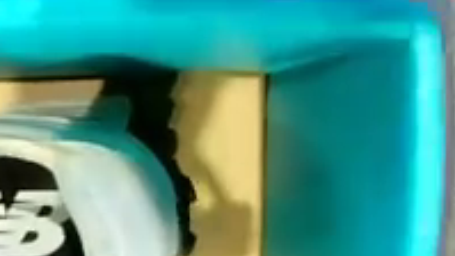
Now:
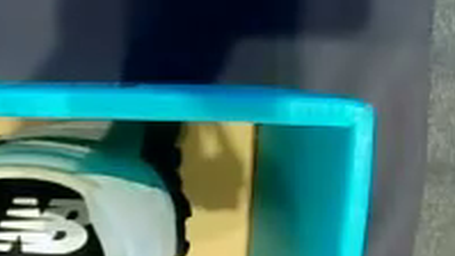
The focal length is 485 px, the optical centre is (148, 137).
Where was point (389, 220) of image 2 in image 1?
hidden
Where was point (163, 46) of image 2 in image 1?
hidden
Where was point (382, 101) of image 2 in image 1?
hidden
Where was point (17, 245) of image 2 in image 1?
out of view
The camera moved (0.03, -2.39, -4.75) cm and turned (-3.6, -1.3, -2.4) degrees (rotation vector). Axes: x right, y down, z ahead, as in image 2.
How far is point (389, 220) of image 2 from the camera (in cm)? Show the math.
In image 1: hidden, so can't triangulate
Depth ≈ 29.5 cm
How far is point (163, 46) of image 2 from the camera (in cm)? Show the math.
In image 1: hidden, so can't triangulate
Depth ≈ 28.1 cm
